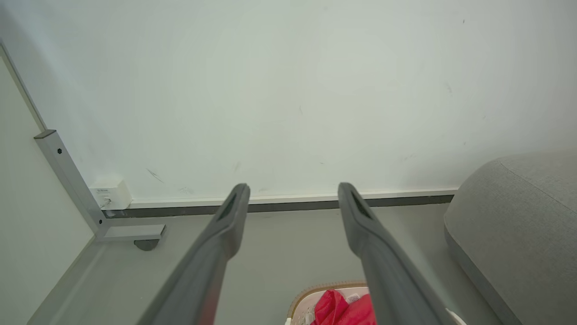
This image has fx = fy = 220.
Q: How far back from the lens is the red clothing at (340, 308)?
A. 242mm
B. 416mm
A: B
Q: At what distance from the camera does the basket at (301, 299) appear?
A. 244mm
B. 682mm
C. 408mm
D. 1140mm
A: C
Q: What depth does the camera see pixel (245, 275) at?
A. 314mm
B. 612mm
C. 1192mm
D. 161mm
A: B
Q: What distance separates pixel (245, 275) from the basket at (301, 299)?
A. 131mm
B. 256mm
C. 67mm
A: B
